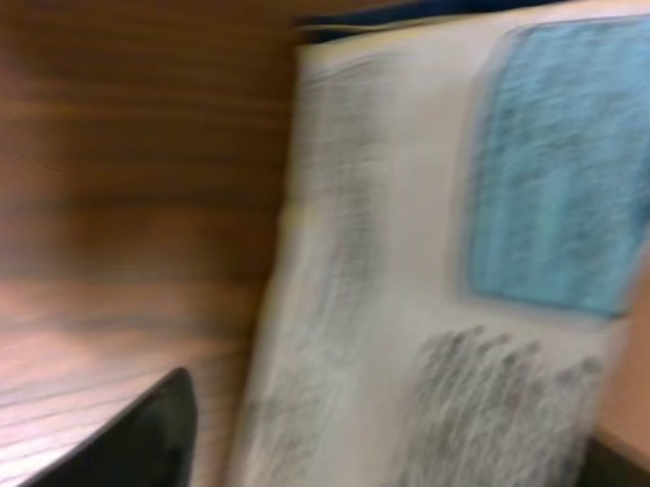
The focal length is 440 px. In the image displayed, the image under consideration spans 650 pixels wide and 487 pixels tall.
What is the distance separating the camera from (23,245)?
0.126 m

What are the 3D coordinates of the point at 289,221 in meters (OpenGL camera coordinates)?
(-0.013, 0.008, -0.164)

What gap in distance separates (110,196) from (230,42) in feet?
0.218

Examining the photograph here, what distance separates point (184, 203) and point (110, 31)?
0.186 feet

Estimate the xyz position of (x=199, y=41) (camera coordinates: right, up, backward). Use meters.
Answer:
(-0.042, 0.068, -0.146)

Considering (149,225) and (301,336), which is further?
(301,336)

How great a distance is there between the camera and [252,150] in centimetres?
15.6

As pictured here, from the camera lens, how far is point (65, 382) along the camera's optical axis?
13.2 centimetres

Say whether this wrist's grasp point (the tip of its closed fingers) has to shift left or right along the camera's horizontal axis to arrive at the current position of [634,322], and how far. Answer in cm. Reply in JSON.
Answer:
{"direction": "right", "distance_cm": 19.7}

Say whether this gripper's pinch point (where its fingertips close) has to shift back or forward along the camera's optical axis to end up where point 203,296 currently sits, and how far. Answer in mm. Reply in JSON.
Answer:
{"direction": "forward", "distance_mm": 55}

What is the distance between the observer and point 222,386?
15.4 centimetres

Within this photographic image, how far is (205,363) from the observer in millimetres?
151

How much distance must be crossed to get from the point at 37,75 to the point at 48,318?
7.1cm

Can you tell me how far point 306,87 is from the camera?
164mm

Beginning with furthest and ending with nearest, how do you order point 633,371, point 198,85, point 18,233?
point 633,371 → point 198,85 → point 18,233

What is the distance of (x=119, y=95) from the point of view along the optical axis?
5.34 inches

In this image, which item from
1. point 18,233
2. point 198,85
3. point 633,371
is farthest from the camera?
point 633,371

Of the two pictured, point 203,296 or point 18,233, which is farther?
point 203,296

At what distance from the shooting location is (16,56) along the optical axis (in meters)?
0.123

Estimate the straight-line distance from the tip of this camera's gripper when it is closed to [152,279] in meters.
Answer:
0.077

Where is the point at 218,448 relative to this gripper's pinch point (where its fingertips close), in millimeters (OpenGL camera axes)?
(-38, -38, -60)

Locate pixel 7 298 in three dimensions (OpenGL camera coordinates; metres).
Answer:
(-0.090, -0.016, -0.125)

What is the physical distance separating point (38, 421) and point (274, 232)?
3.65 inches

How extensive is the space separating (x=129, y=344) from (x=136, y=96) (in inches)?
3.09

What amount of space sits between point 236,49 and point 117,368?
0.372ft

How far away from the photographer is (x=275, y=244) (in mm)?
162
